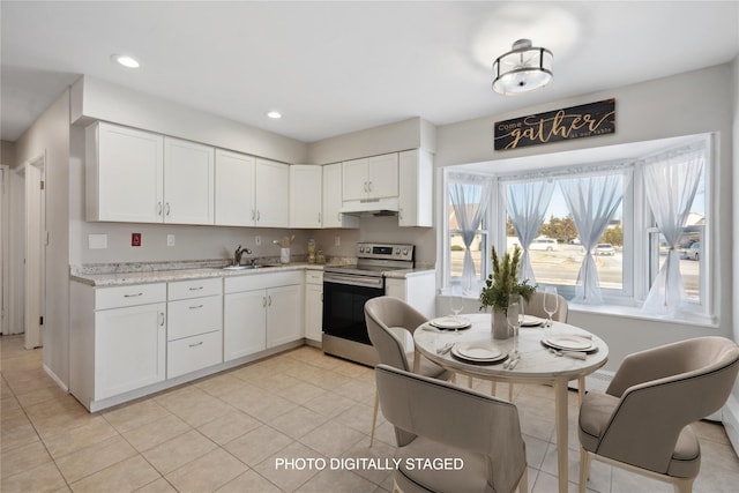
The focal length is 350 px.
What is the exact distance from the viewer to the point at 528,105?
3.17 meters

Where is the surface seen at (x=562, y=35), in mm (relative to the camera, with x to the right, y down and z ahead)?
(1128, -1232, 2061)

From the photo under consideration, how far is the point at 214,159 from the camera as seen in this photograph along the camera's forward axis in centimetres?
352

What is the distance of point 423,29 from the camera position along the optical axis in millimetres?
2043

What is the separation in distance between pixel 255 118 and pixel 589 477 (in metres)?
3.83

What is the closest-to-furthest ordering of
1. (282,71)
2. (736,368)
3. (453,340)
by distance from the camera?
(736,368) < (453,340) < (282,71)

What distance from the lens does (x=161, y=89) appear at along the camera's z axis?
2.87 meters

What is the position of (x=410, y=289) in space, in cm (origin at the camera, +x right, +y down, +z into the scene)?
(39, 40, 334)

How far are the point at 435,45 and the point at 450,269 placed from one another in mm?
2332

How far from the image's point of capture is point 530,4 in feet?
5.88

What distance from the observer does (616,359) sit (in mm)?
2832

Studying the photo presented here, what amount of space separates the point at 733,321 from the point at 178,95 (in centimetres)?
445

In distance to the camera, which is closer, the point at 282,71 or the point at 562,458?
the point at 562,458

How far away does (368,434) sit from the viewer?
2.28 metres

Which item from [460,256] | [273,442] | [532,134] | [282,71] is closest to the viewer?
[273,442]

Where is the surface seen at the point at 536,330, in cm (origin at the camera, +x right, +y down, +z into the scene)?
(95, 48, 202)

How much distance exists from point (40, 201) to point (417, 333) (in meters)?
3.89

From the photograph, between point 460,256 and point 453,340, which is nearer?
point 453,340

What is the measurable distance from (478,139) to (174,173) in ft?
9.48

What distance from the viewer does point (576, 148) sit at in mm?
2961

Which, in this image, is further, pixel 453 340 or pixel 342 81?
pixel 342 81

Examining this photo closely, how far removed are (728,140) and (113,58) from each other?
4185mm

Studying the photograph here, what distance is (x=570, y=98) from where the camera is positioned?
2.96m
